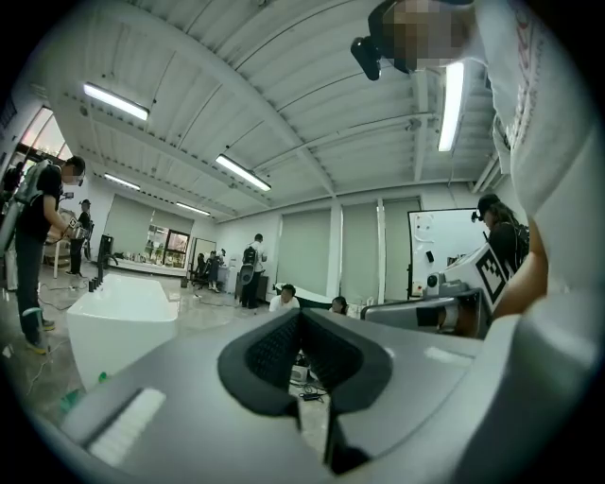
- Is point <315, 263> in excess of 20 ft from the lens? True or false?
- False.
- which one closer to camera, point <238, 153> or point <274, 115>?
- In the depth comparison of point <238, 153> and point <274, 115>, the closer one is point <274, 115>.
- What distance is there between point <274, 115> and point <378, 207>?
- The distance separating point <274, 115> and point <378, 207> is roughly 7.8 ft.
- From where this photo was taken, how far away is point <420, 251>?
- In this image, the depth of point <420, 251> is roughly 3.9 ft.
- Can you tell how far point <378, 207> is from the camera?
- Point <378, 207> appears at a camera distance of 8.5 ft.
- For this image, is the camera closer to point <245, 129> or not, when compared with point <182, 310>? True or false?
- True.
